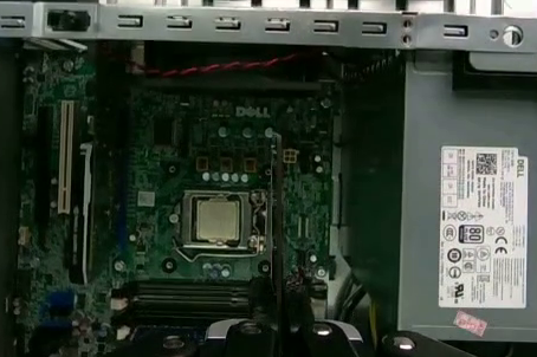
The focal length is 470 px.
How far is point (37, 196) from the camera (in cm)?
35.9
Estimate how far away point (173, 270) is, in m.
0.36
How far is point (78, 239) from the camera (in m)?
0.29
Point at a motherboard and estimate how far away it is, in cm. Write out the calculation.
Position in the image: (168, 207)
Opposite edges: (20, 208), (329, 222)
Span in the image = sqrt((329 - 20)^2 + (222 - 208)^2) = 309 px
Real span ≈ 24.2 cm
Distance from the camera = focal length * real span / span in the image = 470 * 24.2 / 309 = 36.8 cm
